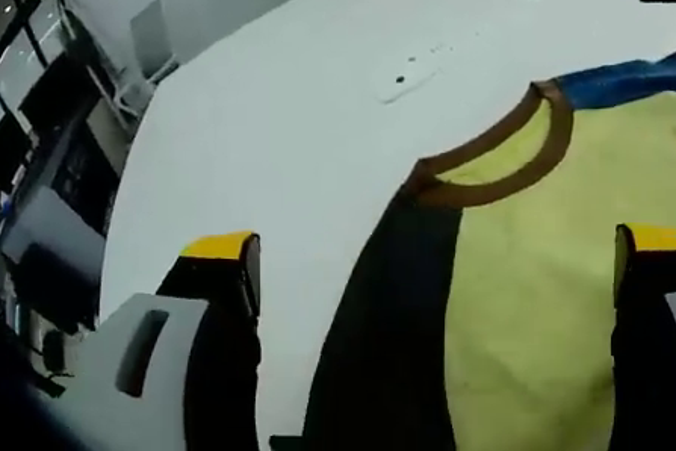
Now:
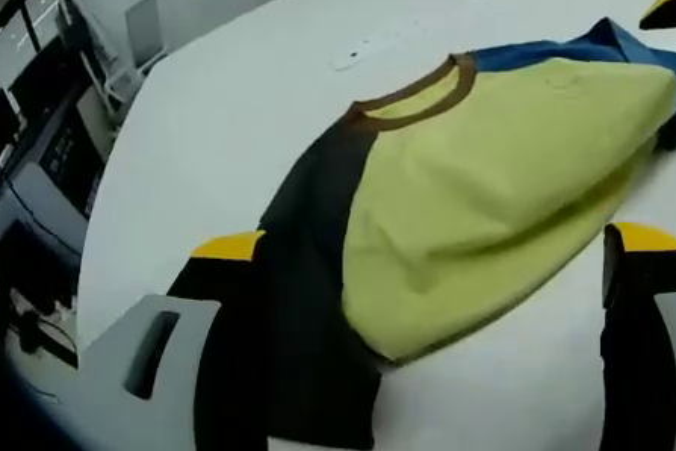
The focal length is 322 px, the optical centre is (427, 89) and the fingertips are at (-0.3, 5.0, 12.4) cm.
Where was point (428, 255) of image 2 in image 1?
[563, 394]
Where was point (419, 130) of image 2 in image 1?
[520, 207]
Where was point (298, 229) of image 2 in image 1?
[378, 344]
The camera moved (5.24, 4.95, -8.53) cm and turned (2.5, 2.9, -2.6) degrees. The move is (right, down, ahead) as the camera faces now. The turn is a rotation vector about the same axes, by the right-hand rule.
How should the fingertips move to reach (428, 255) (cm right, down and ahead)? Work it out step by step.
In image 1: (563, 394)
Lens distortion: too large to triangulate
Depth by eye ≈ 16.9 cm
Right of the camera ≈ 0.1 cm
Down from the camera ≈ 9.6 cm
From the fingertips = (right, down, depth) - fingertips = (0.1, 9.6, 16.9) - (-0.3, 5.0, 12.4) = (0.4, 4.6, 4.5) cm
Would closing now pinch that exact spot? no
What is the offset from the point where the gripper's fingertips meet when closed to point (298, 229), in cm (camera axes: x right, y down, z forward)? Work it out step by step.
In image 1: (378, 344)
Lens distortion: too large to triangulate
Depth by eye ≈ 19.7 cm
Right of the camera ≈ -9.0 cm
Down from the camera ≈ 9.8 cm
From the fingertips = (right, down, depth) - fingertips = (-9.0, 9.8, 19.7) - (-0.3, 5.0, 12.4) = (-8.7, 4.8, 7.3) cm
Would closing now pinch that exact spot? no
